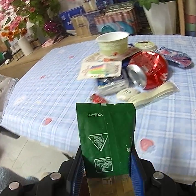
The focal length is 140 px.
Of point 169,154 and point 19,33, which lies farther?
point 19,33

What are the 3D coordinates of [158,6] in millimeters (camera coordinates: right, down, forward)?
(259, -418, 491)

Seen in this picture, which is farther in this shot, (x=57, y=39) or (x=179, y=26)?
(x=57, y=39)

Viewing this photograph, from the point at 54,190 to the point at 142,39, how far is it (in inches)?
25.43

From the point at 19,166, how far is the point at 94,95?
0.93 m

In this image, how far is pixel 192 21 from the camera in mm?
479

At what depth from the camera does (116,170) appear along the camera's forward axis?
0.10 metres

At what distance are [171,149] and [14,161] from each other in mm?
1152

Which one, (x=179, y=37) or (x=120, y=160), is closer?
(x=120, y=160)

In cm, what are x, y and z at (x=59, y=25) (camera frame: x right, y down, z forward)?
(-33.6, -63.0, 107.3)

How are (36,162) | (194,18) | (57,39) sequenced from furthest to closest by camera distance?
(57,39), (36,162), (194,18)

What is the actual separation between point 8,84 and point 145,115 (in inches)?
9.91

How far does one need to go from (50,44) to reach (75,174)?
1.23 meters

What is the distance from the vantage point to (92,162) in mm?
99

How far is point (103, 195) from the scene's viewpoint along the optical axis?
8.9cm

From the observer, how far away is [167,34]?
590 mm

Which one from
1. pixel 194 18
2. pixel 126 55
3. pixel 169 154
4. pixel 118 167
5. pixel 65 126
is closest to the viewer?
pixel 118 167

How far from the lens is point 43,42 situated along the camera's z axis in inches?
51.30

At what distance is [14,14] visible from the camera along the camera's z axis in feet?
2.94

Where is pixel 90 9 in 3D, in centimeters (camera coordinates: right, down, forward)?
(-6.1, -60.3, 81.4)

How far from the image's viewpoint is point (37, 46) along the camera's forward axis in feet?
4.37

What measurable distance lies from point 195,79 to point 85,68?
0.985 feet

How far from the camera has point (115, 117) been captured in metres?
0.12
